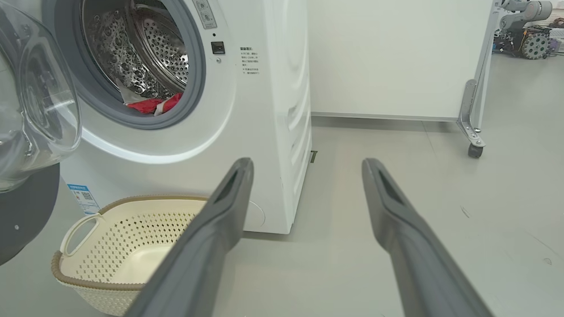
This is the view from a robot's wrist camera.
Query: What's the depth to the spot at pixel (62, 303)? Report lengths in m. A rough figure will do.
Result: about 0.61 m
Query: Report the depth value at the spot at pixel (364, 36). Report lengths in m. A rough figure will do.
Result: about 0.93 m
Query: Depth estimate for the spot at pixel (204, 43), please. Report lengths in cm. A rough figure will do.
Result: about 49 cm
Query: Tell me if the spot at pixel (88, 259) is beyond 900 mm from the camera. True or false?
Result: false
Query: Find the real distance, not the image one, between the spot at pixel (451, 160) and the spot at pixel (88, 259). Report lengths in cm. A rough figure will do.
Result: about 105 cm
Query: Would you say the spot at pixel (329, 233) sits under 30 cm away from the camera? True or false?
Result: false
